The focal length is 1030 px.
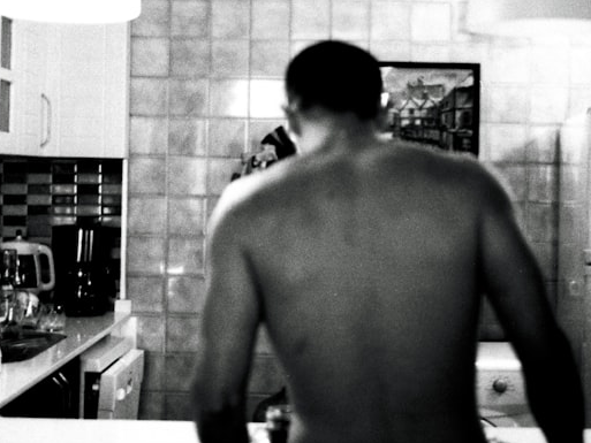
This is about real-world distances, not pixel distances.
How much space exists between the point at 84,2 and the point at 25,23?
81.7 inches

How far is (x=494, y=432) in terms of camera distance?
2327mm

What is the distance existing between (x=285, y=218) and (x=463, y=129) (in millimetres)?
2897

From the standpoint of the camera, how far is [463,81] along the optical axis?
13.9 feet

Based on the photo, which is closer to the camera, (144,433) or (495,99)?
(144,433)

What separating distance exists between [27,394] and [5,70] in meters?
1.16

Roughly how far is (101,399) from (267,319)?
2263 millimetres

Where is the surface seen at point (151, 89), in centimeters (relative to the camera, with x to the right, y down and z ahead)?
(-60, -56, 434)

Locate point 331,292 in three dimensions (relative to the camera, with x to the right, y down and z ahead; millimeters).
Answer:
(51, 100, 1447)

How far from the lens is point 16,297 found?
3615 mm

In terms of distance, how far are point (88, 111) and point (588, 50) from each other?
2094 mm

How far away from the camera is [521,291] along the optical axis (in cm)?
147

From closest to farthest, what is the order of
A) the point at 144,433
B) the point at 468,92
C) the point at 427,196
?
the point at 427,196 → the point at 144,433 → the point at 468,92

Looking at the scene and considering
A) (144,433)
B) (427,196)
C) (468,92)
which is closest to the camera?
(427,196)

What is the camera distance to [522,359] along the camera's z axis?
1.50 metres

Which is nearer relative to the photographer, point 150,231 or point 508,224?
point 508,224

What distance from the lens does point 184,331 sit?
14.4 feet

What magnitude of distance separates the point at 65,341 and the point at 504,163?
1.91 metres

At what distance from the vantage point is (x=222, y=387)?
149cm

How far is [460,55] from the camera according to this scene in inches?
168

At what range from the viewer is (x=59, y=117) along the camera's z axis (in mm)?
4243

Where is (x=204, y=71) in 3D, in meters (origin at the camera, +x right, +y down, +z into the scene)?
(-0.38, -0.63, 4.32)

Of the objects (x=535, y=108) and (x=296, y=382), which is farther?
(x=535, y=108)
